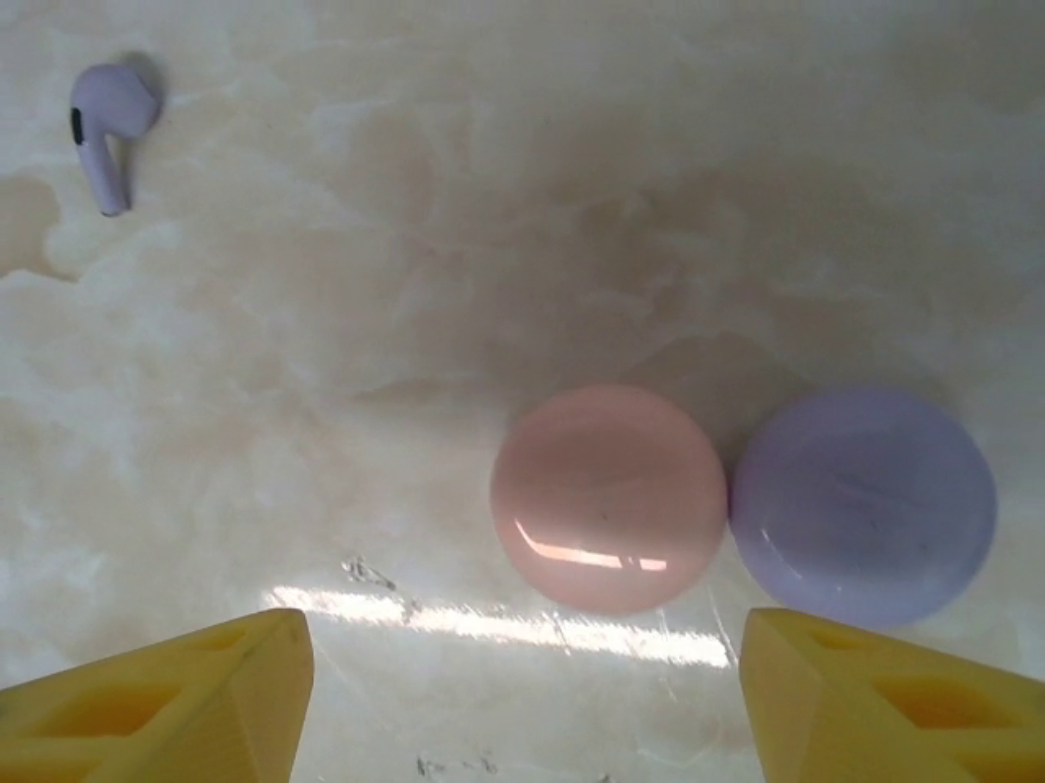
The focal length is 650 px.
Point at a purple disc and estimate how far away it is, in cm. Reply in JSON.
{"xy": [862, 506], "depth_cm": 12.0}
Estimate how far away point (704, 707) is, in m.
0.150
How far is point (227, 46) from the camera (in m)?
0.147
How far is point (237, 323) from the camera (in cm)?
15.6
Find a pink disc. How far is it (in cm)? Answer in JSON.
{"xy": [609, 498], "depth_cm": 12.7}
